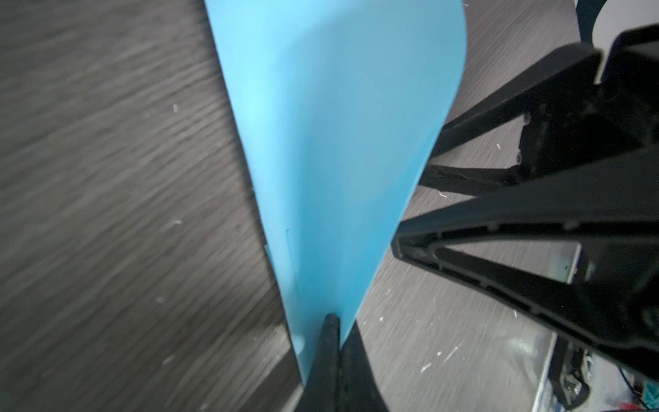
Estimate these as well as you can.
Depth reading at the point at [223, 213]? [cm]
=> 7.6cm.
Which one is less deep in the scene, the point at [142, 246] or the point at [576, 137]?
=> The closer one is the point at [142, 246].
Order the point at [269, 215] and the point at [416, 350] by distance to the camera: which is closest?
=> The point at [269, 215] is closer.
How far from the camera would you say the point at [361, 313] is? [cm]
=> I'd say 10.8cm.
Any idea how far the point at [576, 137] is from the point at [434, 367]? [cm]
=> It's about 13.3cm.
